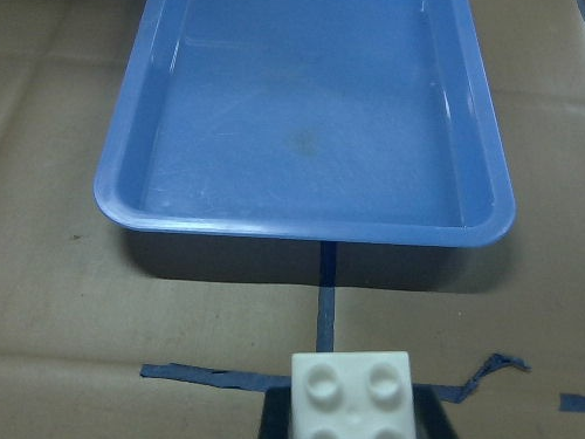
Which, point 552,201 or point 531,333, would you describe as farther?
point 552,201

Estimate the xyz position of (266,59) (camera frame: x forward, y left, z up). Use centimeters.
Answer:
(45.2, 2.2, 13.3)

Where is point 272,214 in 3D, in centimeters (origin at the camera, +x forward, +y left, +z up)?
(36.4, 1.4, 0.3)

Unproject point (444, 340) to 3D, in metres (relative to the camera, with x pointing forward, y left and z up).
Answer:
(0.319, -0.090, -0.072)

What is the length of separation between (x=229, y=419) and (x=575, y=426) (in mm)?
190

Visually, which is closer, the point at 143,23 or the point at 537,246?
the point at 537,246

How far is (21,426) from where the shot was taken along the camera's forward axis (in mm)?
287

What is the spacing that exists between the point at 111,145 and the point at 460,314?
0.246 m

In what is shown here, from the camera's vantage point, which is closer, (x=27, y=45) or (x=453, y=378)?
(x=453, y=378)

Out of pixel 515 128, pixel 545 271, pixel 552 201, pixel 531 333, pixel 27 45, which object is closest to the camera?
pixel 531 333

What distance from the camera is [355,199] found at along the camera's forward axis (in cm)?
37.4

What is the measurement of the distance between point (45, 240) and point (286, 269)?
0.154m

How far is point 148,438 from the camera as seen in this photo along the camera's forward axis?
285 millimetres

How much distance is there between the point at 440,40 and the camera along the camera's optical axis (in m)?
0.459

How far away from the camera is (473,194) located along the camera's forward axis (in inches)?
14.24

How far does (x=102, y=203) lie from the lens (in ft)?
1.067

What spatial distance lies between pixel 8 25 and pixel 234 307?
12.99 inches

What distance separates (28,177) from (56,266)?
0.078m

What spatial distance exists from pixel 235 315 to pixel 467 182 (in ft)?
0.599

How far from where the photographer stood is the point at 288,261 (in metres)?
0.346

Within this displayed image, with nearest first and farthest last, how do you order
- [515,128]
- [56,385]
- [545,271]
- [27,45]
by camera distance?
[56,385] < [545,271] < [515,128] < [27,45]

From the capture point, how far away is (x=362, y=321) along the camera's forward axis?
0.324m

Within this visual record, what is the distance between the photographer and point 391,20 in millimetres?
487
